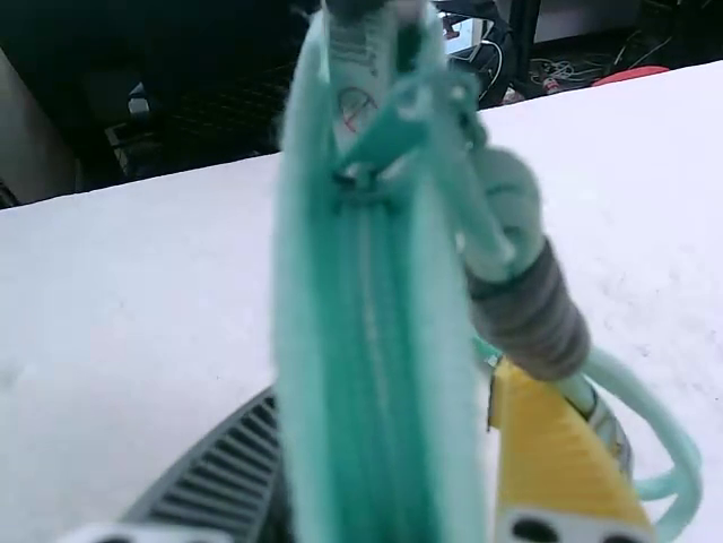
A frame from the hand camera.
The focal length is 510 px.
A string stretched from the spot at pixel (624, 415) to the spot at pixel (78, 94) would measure 1.427 metres.
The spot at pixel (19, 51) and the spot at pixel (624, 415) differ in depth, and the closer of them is the spot at pixel (624, 415).
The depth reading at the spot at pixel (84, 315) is 0.344 metres.
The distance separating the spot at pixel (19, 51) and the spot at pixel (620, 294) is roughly 1.358 metres.
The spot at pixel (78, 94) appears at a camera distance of 1.287 metres.
